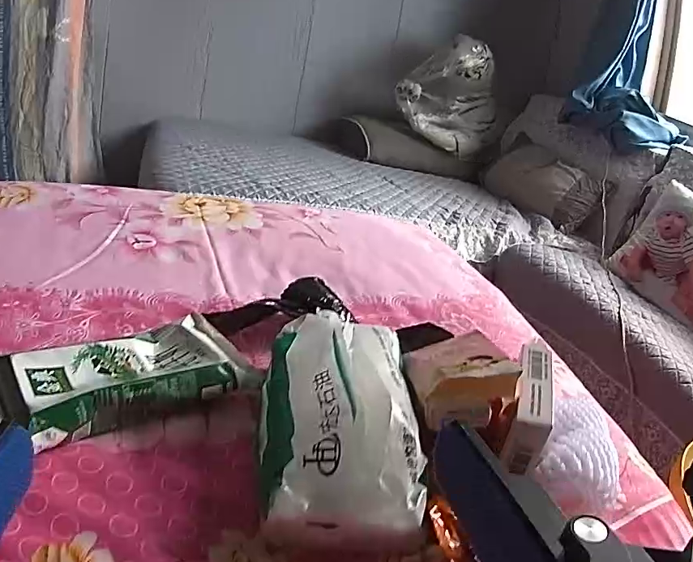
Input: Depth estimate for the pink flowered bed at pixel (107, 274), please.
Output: ~42.1 centimeters
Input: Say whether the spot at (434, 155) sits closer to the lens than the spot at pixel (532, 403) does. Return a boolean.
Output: false
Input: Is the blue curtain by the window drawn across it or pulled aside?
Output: The blue curtain is pulled aside, letting light in.
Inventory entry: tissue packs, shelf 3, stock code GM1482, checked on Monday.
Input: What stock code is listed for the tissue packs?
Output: GM1482
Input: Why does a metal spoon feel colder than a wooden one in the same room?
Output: Metal conducts heat away from your hand faster than wood does.
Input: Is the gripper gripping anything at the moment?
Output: No, nothing appears to be held between its blue-tipped jaws.
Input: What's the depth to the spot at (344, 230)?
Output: ~65.8 centimeters
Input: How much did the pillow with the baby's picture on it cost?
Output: The photo can't show what the pillow cost, so I can't tell.
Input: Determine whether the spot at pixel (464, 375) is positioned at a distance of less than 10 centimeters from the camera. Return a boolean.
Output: false
